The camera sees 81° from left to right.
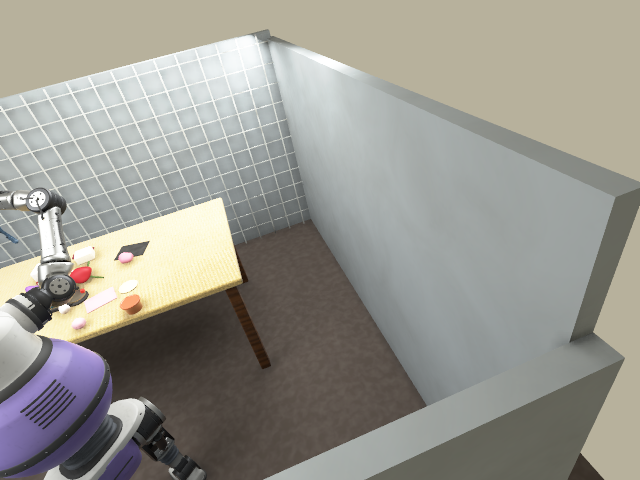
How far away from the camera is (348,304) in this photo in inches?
102.70

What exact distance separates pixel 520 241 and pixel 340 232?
1.734 meters

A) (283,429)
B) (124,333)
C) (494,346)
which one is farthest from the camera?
(124,333)

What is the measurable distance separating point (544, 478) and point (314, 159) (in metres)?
2.026

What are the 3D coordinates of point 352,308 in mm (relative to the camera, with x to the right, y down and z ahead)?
(222, 468, 2572)

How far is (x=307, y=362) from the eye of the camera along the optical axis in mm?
2292

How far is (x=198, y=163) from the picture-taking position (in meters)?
2.970

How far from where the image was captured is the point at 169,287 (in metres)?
1.926

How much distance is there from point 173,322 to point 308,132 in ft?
5.552

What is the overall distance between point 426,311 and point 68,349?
1.282 meters

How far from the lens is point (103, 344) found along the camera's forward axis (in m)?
2.748

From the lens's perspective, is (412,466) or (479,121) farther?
(479,121)

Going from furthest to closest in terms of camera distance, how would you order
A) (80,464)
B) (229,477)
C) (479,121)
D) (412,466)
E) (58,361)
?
(229,477) > (80,464) > (58,361) > (479,121) > (412,466)

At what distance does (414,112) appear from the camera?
1.055m

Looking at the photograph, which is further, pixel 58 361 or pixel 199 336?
pixel 199 336

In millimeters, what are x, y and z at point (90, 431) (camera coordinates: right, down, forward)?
(-752, 628, 1235)

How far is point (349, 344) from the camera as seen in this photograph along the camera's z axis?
2.340 meters

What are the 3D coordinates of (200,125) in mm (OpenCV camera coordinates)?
(-885, -848, 2789)

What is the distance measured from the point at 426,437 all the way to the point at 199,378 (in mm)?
1982

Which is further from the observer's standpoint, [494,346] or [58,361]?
[58,361]

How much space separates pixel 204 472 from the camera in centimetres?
185.5

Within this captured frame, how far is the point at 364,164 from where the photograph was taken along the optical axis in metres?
1.602

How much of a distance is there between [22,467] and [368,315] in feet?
6.050
